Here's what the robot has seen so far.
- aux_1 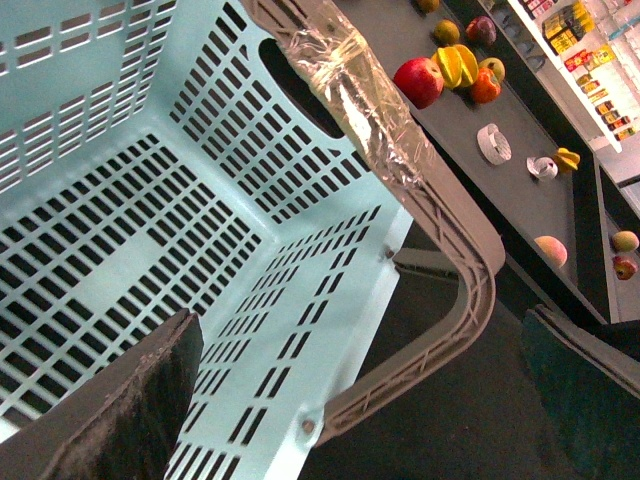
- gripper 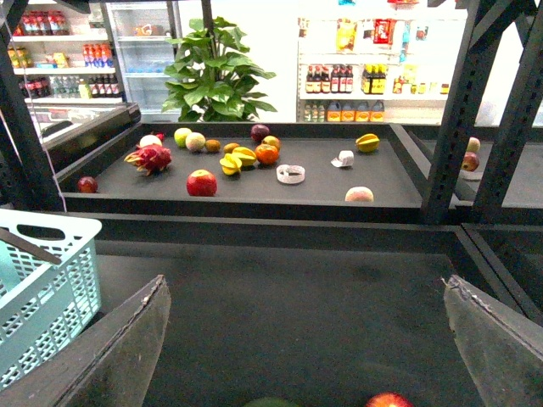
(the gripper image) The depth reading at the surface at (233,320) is 645 millimetres.
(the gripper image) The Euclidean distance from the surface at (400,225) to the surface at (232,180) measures 607 millimetres.
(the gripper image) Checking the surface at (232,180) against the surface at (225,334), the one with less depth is the surface at (225,334).
